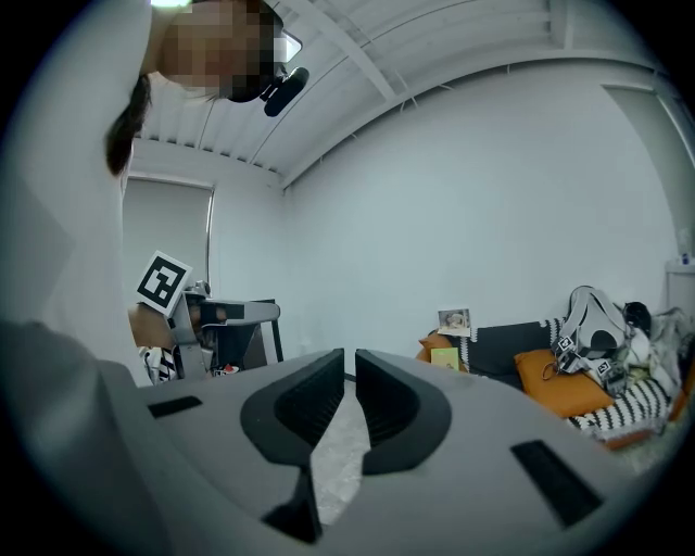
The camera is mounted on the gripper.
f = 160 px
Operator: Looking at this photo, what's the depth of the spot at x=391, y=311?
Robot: Around 1.35 m
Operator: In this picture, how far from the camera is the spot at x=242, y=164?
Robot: Around 1.80 m
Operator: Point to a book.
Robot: x=444, y=358
